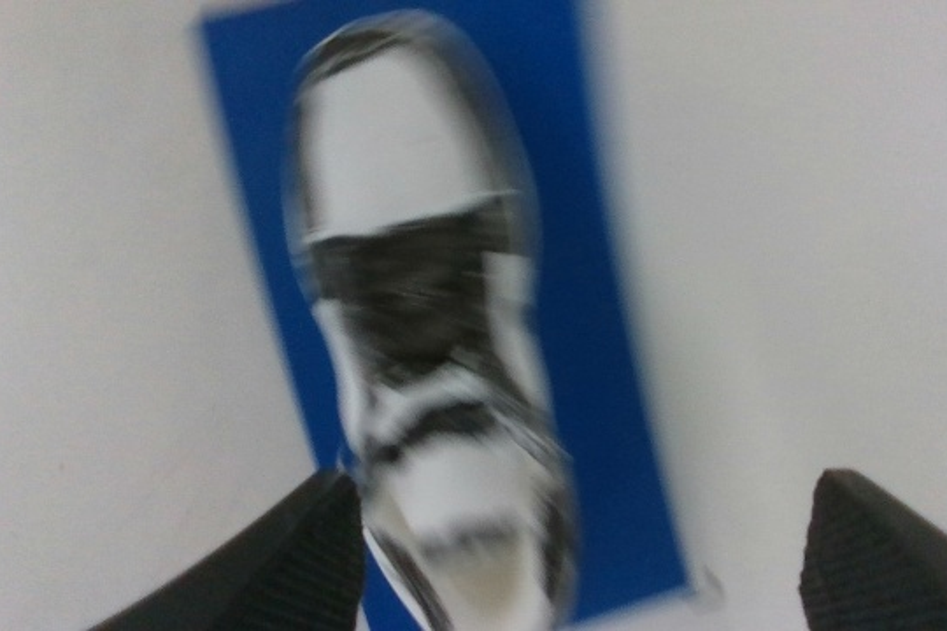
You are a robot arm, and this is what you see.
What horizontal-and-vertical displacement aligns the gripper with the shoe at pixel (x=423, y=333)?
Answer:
3.4 cm left, 0.5 cm up
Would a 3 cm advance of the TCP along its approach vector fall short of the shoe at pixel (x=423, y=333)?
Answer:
Yes
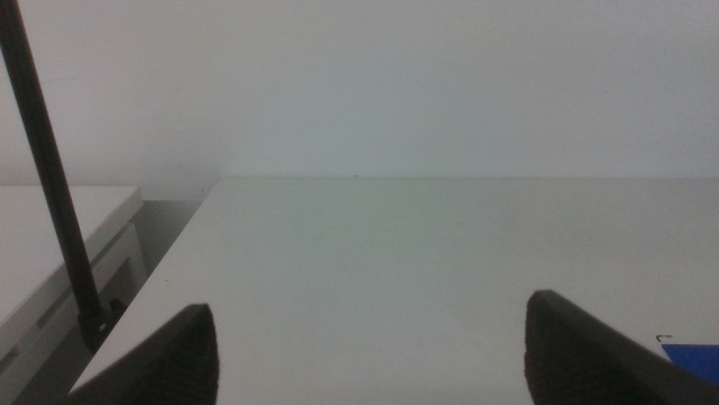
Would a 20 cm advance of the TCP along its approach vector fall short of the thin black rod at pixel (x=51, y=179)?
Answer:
Yes
